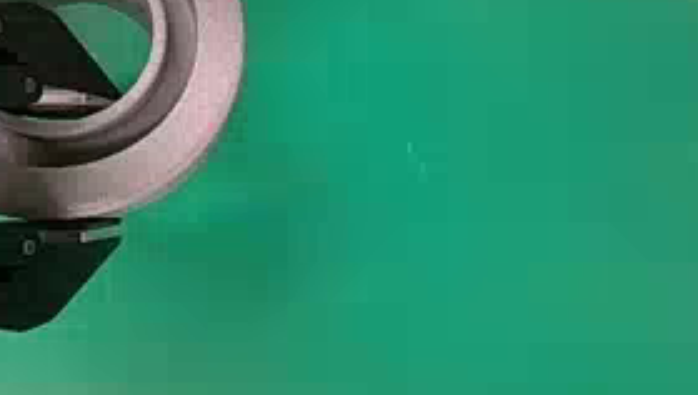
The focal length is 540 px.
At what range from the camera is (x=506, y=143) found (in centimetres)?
34.3

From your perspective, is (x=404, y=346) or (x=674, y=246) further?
(x=674, y=246)

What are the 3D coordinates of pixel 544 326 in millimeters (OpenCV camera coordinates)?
(120, 79, 340)

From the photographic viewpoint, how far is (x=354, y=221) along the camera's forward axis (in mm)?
296

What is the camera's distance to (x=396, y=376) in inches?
11.68

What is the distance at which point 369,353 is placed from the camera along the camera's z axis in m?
0.29

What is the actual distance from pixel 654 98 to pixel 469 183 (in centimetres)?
18.5

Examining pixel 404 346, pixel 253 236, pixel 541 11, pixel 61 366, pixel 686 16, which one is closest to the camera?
pixel 61 366

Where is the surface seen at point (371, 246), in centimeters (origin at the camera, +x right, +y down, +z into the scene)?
(1.2, 2.6, 29.9)

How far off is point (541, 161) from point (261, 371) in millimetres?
217

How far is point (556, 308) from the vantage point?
0.34 metres

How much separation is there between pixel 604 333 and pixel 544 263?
0.213 ft

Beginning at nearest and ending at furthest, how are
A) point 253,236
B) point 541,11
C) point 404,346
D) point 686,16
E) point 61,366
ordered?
point 61,366, point 253,236, point 404,346, point 541,11, point 686,16

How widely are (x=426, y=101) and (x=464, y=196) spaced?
0.06 metres

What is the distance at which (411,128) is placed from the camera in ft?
1.04

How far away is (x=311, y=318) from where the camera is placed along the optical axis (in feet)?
0.92

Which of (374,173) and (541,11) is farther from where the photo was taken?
(541,11)

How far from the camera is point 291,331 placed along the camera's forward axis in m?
0.28

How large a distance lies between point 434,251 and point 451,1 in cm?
15.8

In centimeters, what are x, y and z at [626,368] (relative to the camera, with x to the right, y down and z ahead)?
(18.2, 11.2, 36.2)

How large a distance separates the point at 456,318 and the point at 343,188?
101mm

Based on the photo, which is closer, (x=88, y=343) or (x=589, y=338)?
(x=88, y=343)

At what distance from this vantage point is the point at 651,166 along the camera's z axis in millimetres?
393
